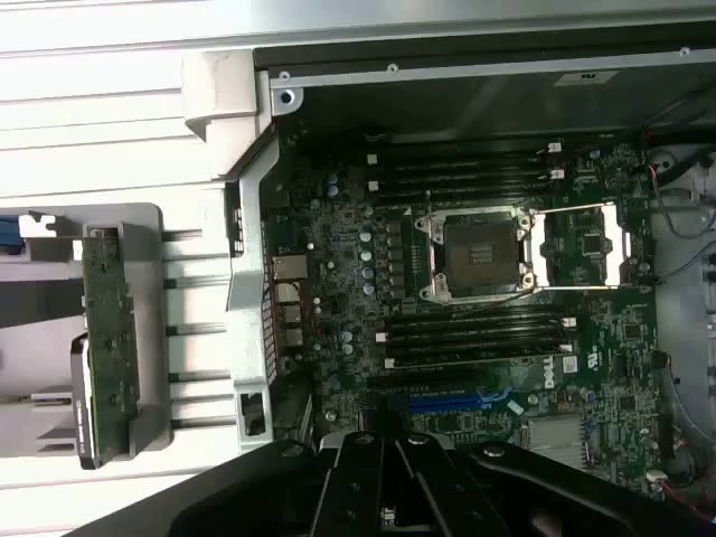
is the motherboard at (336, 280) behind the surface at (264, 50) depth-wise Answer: Yes
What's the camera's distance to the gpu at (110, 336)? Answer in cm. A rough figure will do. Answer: 31
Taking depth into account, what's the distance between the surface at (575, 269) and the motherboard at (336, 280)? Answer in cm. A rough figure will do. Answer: 19
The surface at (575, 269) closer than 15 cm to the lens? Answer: No
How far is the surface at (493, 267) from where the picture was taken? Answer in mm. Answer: 352
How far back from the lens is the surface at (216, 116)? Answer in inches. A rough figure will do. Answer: 8
